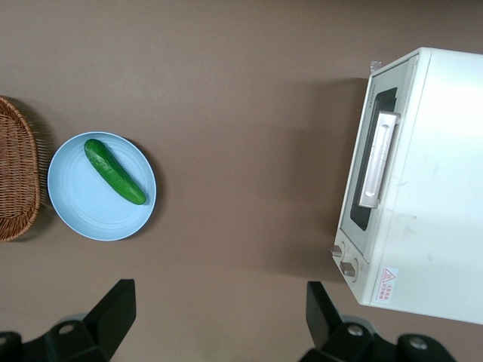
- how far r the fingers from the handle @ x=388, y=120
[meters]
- 0.338 meters
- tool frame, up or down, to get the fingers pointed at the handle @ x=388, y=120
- up
